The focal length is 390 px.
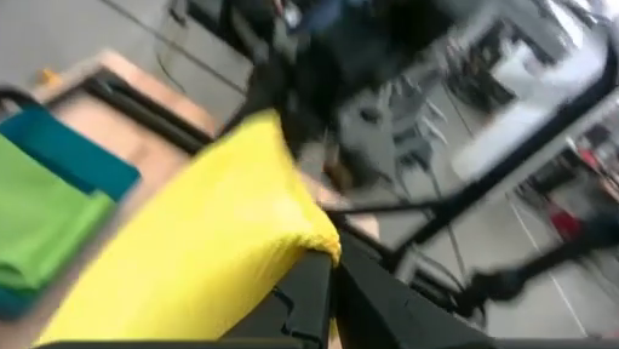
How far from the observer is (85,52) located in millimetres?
2070

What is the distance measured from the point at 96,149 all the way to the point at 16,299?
24.5 cm

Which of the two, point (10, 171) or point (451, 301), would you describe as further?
point (451, 301)

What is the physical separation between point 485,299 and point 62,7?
258.1cm

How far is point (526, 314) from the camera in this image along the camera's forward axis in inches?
125.61

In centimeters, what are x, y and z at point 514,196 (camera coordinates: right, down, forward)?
(270.0, 30.1, 525.5)

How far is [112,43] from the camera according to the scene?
2278mm

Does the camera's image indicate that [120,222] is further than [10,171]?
Yes

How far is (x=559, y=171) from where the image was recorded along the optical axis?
4829mm

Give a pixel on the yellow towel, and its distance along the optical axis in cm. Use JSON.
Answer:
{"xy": [310, 238], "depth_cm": 10.0}

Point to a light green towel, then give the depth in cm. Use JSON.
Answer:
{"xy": [9, 205], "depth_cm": 43.8}

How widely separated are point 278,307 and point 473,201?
781 millimetres

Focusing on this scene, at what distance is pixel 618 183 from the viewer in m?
4.306

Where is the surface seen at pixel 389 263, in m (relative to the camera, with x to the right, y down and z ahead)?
(0.179, 0.201, 0.882)

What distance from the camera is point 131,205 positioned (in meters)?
0.602

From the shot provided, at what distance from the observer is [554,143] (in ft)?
2.218

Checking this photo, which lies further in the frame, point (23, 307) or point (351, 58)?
point (23, 307)

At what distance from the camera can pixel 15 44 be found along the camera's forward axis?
1807mm

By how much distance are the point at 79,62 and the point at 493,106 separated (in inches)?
166.12
